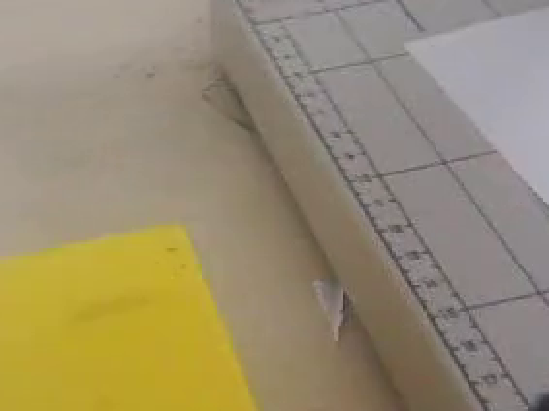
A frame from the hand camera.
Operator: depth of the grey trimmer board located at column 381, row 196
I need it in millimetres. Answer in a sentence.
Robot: It's 266 millimetres away.
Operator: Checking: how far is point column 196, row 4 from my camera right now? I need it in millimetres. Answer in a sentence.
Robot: That's 399 millimetres.
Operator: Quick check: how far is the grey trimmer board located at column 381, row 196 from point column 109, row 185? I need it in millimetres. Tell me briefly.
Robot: approx 99 millimetres
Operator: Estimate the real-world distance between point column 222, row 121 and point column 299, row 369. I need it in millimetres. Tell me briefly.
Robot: roughly 112 millimetres
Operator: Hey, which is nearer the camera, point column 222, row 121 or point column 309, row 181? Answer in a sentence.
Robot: Point column 309, row 181 is nearer the lens.
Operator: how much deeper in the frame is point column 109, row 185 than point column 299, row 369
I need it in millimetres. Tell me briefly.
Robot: About 52 millimetres further away.
